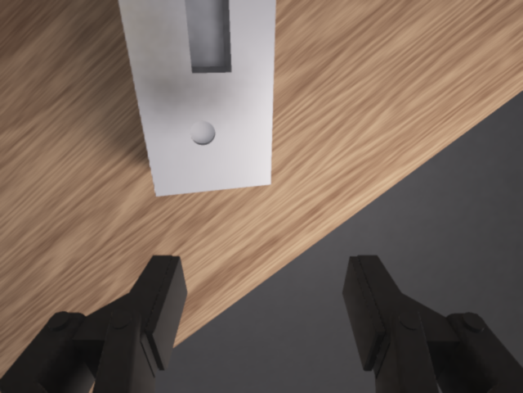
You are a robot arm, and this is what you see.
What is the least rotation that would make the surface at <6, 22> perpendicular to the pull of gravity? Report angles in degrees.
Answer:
about 0°
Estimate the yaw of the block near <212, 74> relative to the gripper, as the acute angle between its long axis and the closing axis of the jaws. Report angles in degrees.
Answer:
about 89°
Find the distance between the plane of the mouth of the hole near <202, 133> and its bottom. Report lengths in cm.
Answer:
about 0.4 centimetres
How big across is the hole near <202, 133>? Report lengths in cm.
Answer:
about 1.7 centimetres
